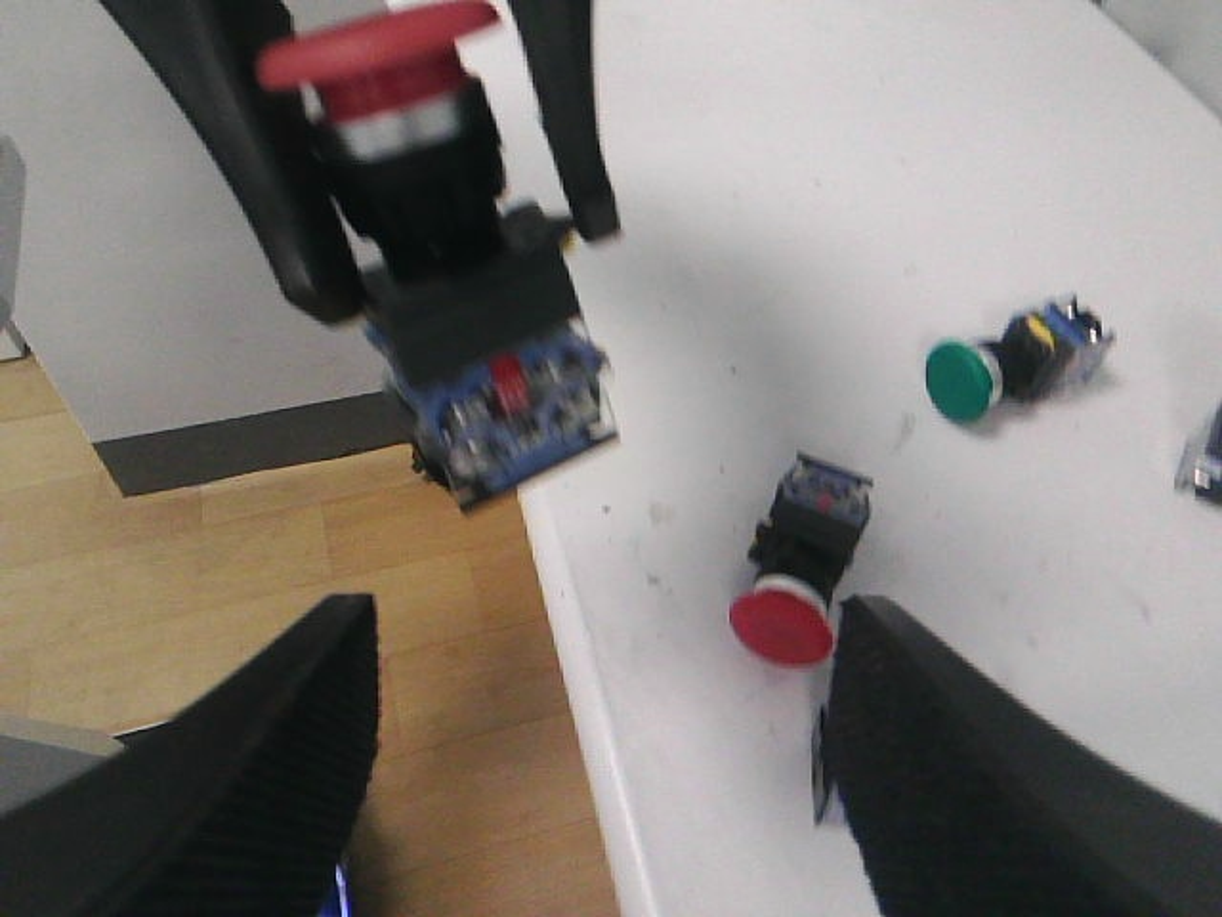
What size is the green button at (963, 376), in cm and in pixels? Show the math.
Physical size: about 3.5 cm
Edge pixels: (963, 342), (963, 421)
Size in pixels = 421 - 342 = 79 px
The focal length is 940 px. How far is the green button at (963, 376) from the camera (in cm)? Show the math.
Depth = focal length * physical size / size in pixels = 940 * 3.5 / 79 = 41.6 cm
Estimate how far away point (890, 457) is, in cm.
42.4
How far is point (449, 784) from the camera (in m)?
1.055
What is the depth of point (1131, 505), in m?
0.412
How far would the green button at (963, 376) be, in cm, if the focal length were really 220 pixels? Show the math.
Depth = focal length * physical size / size in pixels = 220 * 3.5 / 79 = 9.7 cm
